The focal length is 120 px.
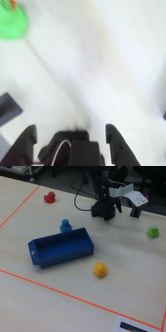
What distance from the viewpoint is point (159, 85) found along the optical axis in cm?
27.5

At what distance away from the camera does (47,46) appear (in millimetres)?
261

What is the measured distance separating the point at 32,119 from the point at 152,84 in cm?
28.2

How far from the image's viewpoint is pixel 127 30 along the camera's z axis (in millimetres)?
267

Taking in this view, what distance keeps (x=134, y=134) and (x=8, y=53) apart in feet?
1.091

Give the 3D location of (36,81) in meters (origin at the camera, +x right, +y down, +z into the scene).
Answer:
(-0.102, -0.004, 0.263)

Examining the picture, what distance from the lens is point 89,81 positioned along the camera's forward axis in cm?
26.8

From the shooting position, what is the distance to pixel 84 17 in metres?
0.261

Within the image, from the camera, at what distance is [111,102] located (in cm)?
27.1

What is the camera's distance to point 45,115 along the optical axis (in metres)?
0.266

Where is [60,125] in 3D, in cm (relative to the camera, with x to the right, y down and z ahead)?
(-5.2, 9.7, 26.8)

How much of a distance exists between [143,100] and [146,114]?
0.034 m

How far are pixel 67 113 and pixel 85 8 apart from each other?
22.8 cm

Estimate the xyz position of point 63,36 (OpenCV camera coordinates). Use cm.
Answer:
(-4.1, -9.9, 26.2)

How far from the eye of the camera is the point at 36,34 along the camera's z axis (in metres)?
0.259

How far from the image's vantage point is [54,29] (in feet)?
0.854

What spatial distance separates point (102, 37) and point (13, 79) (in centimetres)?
21.1

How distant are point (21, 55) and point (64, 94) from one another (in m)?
0.124
